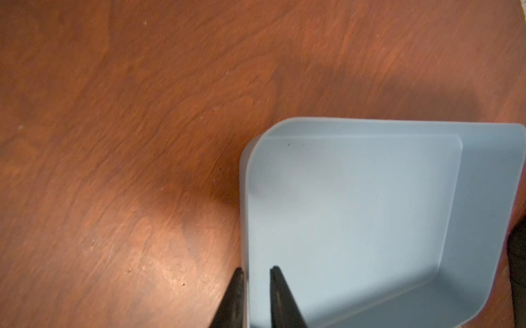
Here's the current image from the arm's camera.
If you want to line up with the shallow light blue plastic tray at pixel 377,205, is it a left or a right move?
Going by the photo, right.
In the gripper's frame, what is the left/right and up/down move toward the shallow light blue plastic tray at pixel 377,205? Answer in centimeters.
You'd move 11.2 cm right and 2.1 cm down.
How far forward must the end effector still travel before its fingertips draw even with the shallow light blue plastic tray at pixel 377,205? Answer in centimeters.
Still 7.9 cm.
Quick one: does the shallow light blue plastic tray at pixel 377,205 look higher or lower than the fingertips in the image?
The shallow light blue plastic tray at pixel 377,205 is higher in the image.
